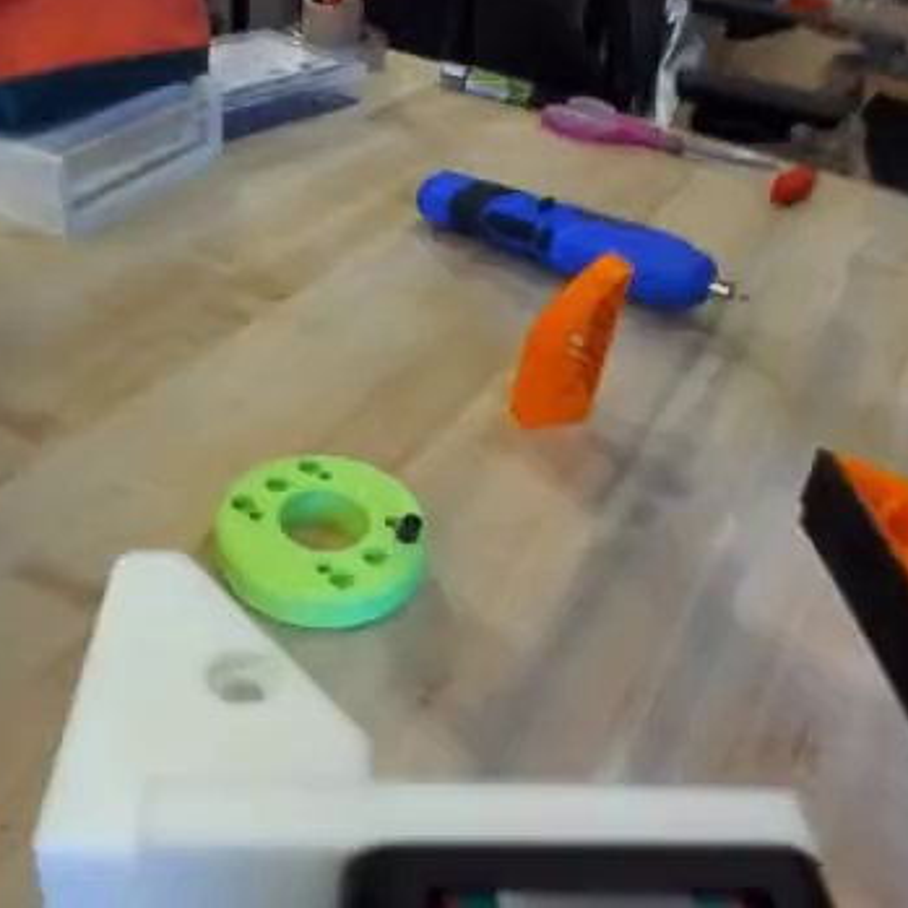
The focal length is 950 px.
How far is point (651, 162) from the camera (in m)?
0.821
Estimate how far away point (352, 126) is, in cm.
81.5
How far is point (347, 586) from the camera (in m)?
0.371
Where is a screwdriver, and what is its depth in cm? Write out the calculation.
Location: (563, 232)
Edge pixels: (562, 277), (587, 209)
Span in the image = √((587 − 562)² + (277 − 209)²) = 72 px
Real span ≈ 4.6 cm
Distance from the camera = focal length × real span / span in the image = 950 × 4.6 / 72 = 60.7 cm
